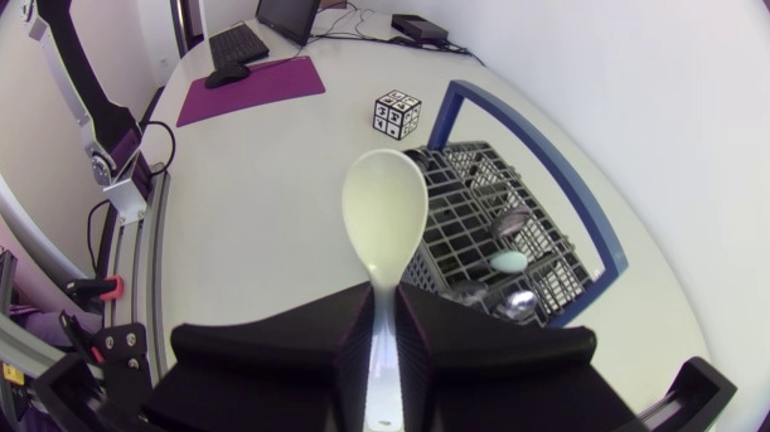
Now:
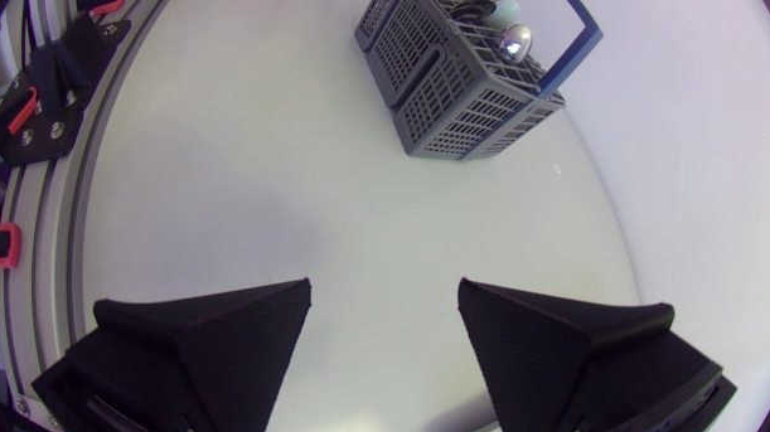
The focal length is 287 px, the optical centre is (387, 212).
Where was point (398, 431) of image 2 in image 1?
out of view
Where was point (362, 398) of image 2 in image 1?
out of view
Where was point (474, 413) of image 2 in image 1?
out of view
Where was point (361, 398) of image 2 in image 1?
out of view
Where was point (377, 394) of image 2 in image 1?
out of view
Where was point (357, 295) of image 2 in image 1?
out of view
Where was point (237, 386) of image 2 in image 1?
on the gripper
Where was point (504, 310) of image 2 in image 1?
on the gripper
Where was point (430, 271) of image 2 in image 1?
out of view
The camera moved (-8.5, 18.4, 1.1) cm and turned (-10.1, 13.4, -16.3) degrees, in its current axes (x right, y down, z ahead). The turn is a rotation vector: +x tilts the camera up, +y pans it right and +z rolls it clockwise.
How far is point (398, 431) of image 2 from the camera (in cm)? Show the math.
Same point in image 1: out of view, so can't triangulate
Depth ≈ 16.4 cm
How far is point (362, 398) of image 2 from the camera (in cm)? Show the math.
Same point in image 1: out of view, so can't triangulate
Depth ≈ 16.6 cm
